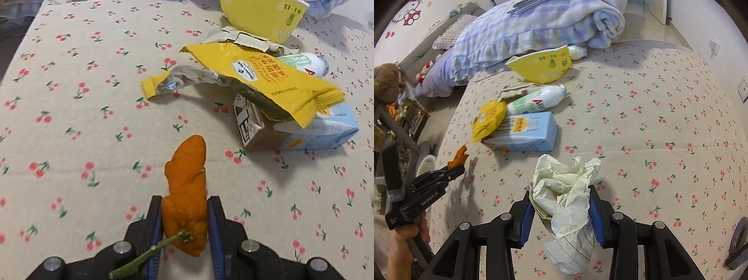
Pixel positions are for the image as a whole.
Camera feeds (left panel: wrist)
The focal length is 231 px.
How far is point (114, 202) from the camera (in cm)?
14.6
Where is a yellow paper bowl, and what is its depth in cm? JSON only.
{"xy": [260, 14], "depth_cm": 23.0}
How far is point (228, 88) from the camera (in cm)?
21.1
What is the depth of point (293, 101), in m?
0.13
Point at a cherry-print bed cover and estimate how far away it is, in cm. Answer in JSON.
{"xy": [75, 121], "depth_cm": 16.8}
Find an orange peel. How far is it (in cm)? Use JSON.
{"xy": [186, 188], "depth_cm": 11.4}
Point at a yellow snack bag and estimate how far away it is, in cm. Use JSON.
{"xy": [269, 80], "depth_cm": 15.6}
